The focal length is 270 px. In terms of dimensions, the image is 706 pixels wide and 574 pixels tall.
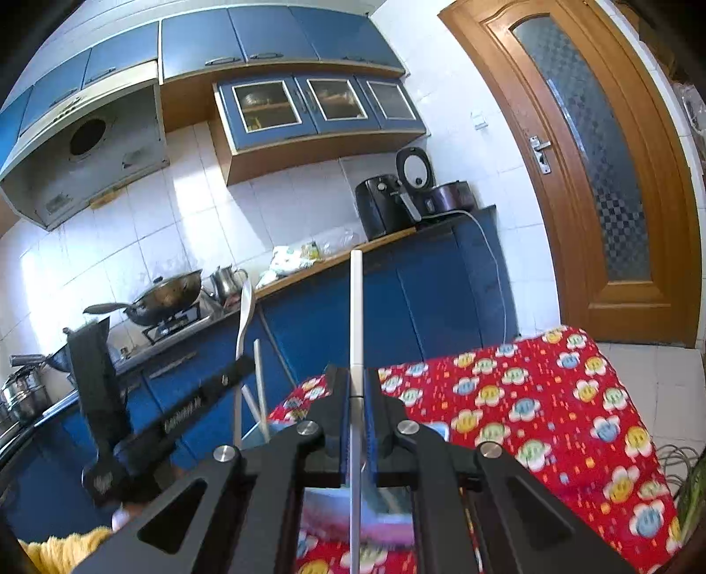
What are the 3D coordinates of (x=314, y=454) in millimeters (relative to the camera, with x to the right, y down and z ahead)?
(-12, 45, 73)

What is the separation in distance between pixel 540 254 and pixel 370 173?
105.3 cm

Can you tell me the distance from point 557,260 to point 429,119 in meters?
1.049

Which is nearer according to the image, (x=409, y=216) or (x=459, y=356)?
(x=459, y=356)

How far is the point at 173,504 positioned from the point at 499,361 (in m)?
0.431

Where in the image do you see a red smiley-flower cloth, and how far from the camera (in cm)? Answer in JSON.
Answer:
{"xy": [530, 398], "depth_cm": 27.2}

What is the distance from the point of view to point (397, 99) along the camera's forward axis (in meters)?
1.203

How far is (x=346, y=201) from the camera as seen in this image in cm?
139.1

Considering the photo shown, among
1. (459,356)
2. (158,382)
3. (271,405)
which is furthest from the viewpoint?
(271,405)

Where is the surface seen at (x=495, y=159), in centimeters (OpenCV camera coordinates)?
(72.4, -75.0, 109.5)

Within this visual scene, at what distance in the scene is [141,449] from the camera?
0.327 feet

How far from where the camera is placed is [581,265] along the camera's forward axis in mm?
925

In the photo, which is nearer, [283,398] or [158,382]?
[158,382]

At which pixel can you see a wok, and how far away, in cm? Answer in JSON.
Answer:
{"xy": [163, 298], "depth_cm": 69.0}

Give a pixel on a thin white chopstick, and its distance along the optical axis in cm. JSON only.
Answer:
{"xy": [356, 309], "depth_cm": 13.7}

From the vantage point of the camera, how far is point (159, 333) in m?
0.735

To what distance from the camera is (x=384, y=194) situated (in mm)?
1130

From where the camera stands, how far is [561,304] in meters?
1.085

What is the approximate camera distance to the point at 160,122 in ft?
2.110

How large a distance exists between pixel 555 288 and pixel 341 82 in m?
1.525
